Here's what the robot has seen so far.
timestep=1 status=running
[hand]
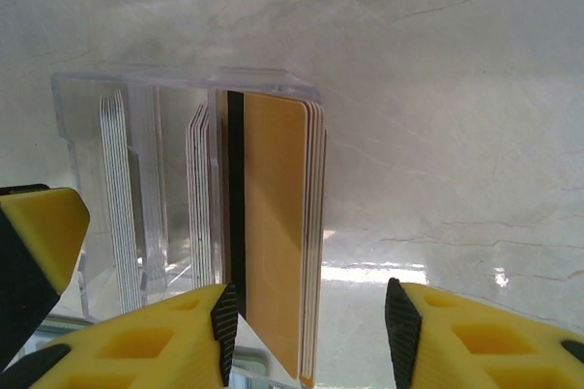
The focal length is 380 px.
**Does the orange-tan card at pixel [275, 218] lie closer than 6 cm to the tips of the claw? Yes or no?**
Yes

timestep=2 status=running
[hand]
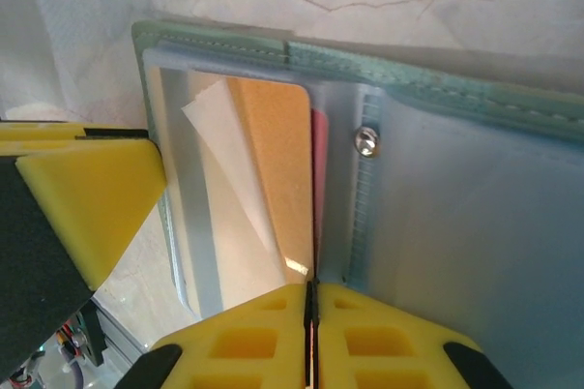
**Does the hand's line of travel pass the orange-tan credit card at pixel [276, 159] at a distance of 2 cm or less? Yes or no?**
No

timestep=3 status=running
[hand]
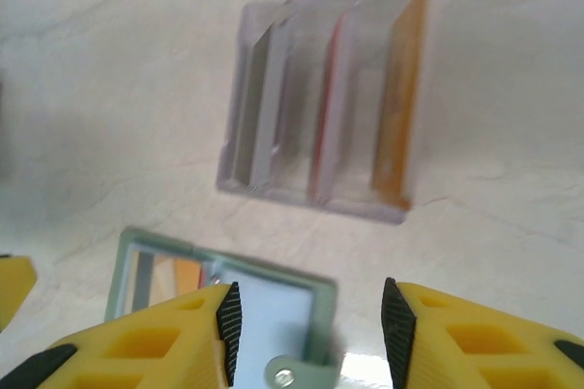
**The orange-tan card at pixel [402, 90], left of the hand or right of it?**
Right

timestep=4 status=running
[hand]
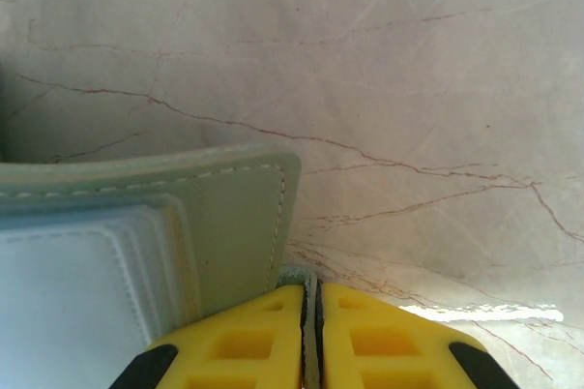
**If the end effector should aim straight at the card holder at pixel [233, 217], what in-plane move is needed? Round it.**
2 cm left, 3 cm up

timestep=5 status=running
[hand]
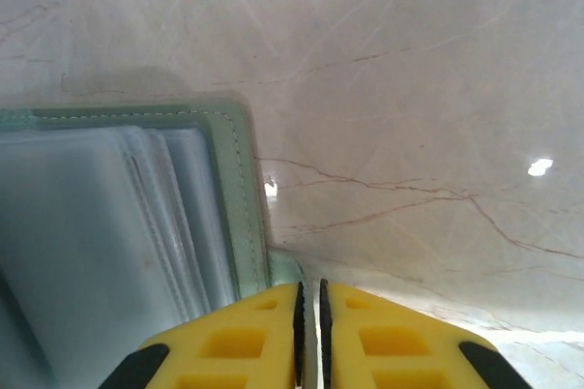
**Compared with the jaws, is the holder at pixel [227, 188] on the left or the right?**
Left

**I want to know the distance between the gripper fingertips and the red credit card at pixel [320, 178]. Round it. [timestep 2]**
Approx. 3 cm

